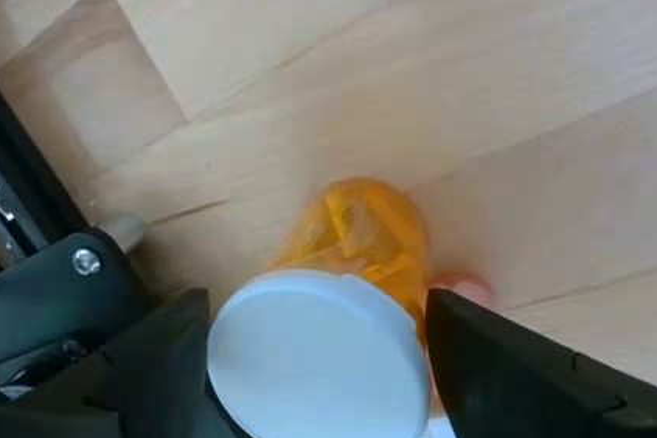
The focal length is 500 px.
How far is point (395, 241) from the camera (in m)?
0.131
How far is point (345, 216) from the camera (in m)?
0.131
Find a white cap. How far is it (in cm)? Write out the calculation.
Position in the image: (317, 356)
Endpoints: (208, 362), (431, 382)
Size in pixels = √((431 - 208)² + (382 - 362)²) = 224 px
Real size ≈ 4.3 cm
Distance from the camera = focal length · real size / size in pixels = 500 · 4.3 / 224 = 9.6 cm
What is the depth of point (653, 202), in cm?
12.7
